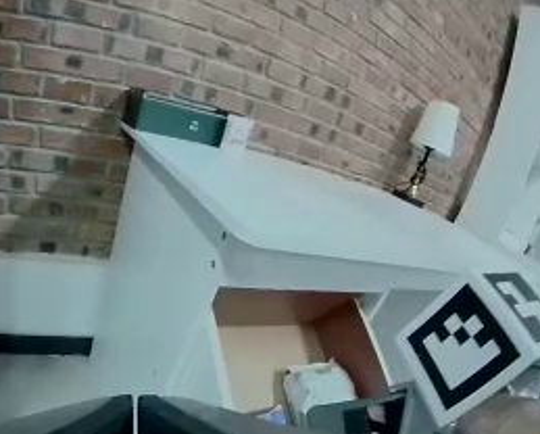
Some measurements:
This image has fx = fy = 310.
Is the gap between the camera and the spot at (144, 314) smaller than 20 cm? Answer: no
From this vantage point, how far off is the spot at (234, 132) (cm)? Digits only. Answer: 70.9
Determine the additional camera distance of the spot at (240, 132) over the spot at (399, 261). I need it in cm. Digits only. Answer: 32.2
What depth does the camera see the spot at (63, 84) at (cm)? Digits only. Answer: 60.1
